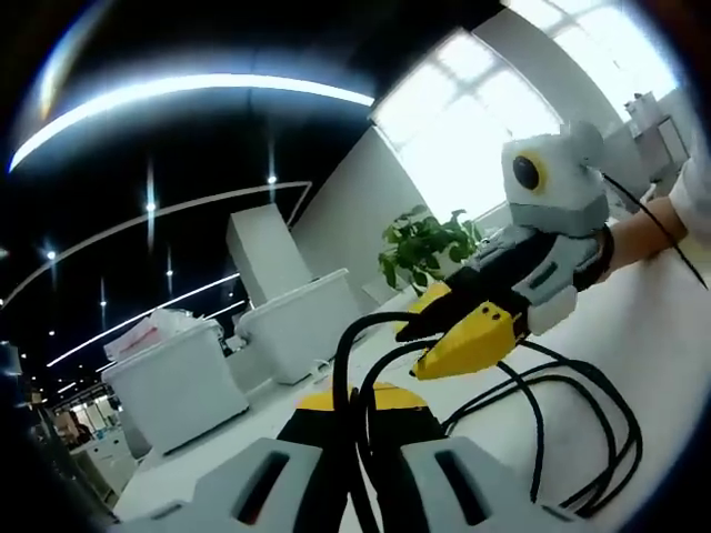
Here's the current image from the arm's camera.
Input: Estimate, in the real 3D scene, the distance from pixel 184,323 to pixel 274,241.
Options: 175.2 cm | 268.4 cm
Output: 268.4 cm
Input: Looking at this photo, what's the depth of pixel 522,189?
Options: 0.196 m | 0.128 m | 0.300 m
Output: 0.128 m
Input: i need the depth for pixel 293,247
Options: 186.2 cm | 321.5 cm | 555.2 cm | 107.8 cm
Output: 321.5 cm
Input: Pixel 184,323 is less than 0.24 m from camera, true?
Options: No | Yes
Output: No
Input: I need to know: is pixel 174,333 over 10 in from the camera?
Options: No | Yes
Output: Yes
